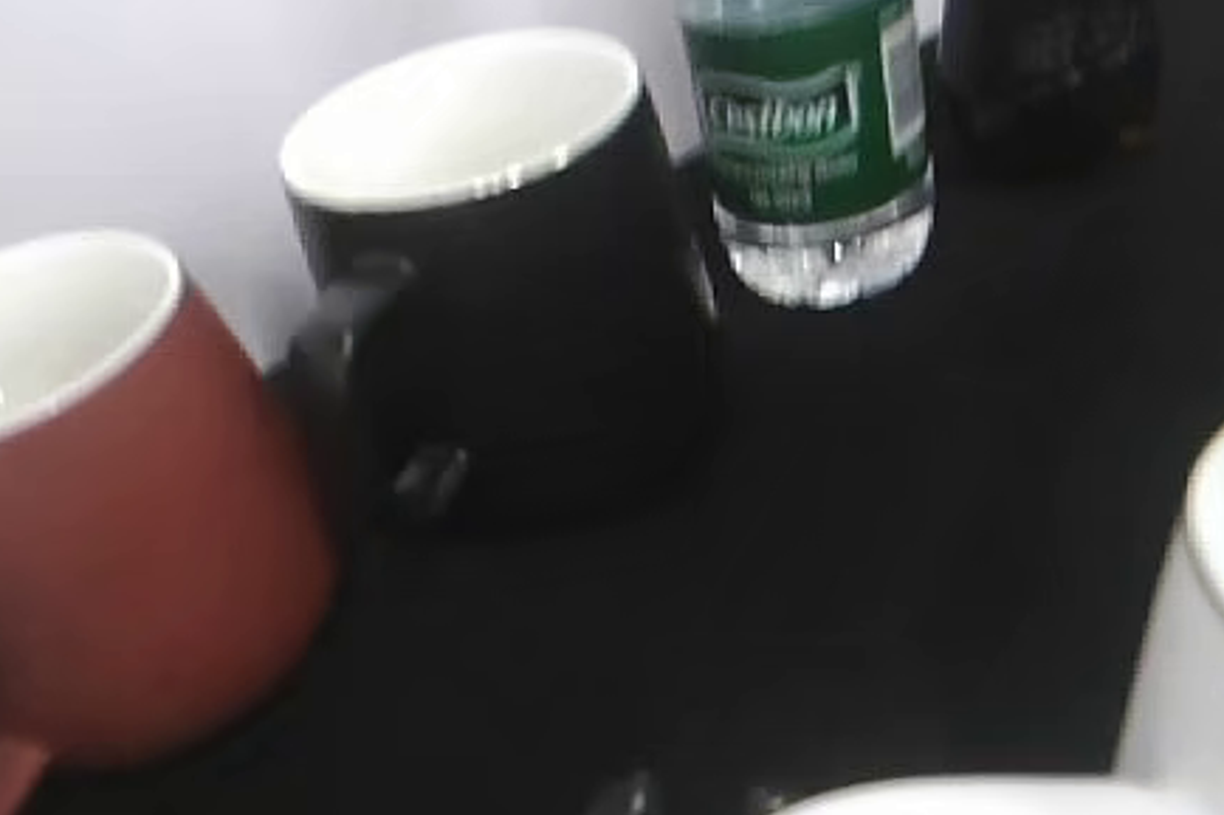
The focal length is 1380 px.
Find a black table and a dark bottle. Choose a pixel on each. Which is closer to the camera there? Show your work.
Black table: at (895, 534), depth ≈ 24.8 cm
Dark bottle: at (1042, 12), depth ≈ 32.0 cm
Depths: 24.8 < 32.0
Closer to the camera: black table
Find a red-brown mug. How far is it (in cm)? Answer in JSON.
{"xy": [52, 520], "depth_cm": 21.5}
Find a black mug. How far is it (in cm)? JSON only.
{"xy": [514, 266], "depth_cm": 24.3}
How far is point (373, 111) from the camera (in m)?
0.279
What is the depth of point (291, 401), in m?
0.255
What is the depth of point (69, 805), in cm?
24.2
